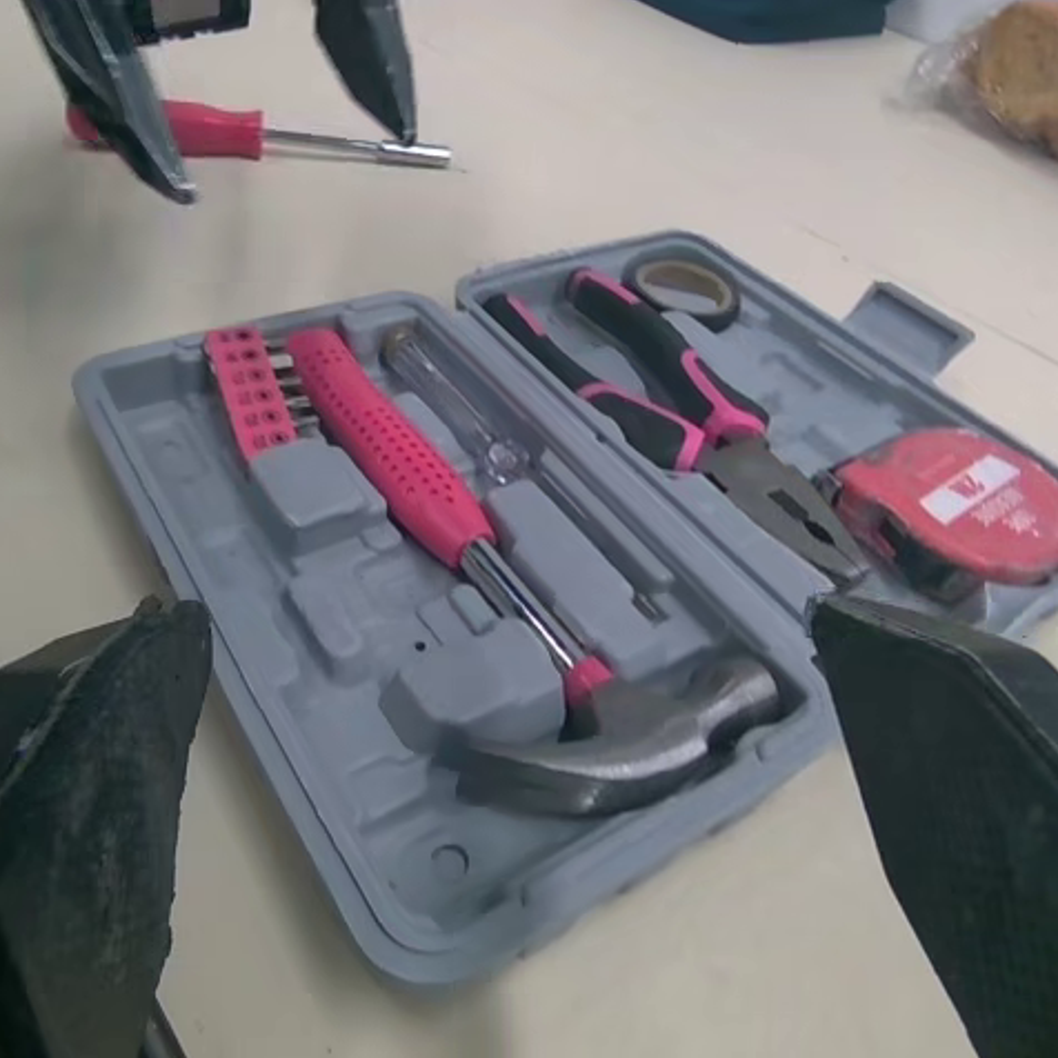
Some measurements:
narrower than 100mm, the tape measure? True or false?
true

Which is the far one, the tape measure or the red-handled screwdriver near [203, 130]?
red-handled screwdriver

